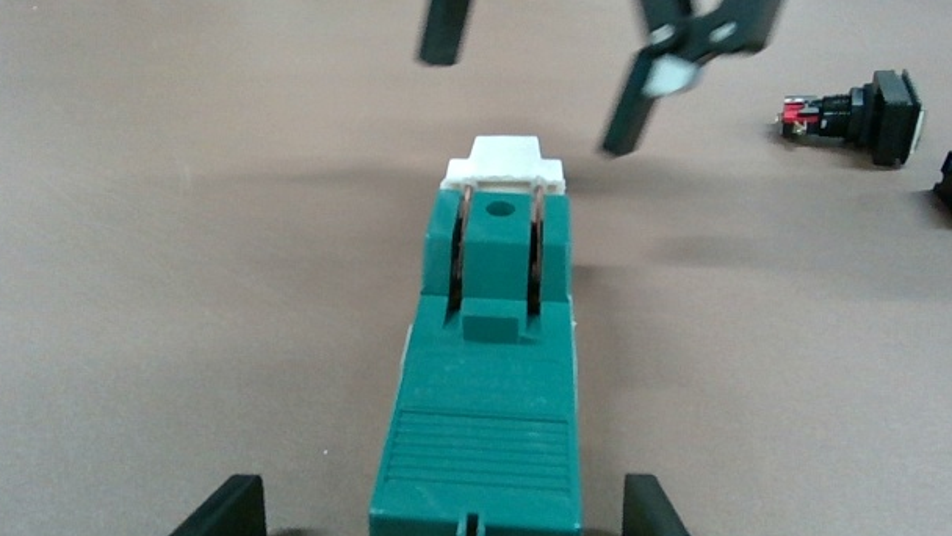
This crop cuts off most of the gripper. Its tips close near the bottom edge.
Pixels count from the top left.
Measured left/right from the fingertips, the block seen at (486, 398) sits 1.1 cm right.
